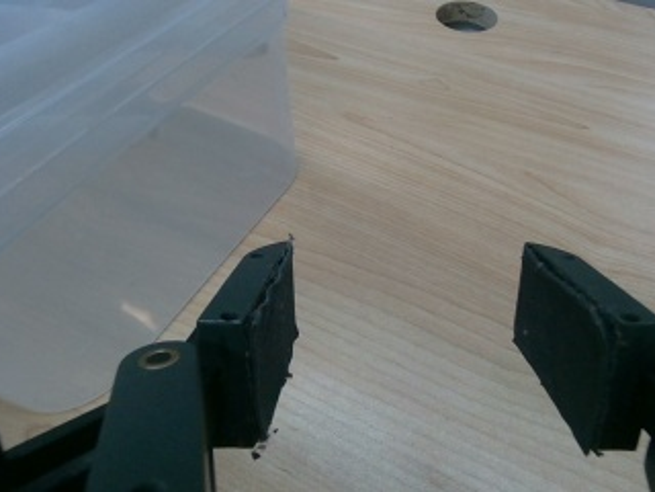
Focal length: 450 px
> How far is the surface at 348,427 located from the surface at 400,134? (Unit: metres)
0.173
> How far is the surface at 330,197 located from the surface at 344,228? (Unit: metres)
0.023
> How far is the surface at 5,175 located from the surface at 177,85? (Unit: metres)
0.056
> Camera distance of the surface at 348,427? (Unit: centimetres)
17.0
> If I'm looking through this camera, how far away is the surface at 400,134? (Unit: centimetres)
26.9
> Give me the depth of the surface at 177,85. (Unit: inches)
5.8
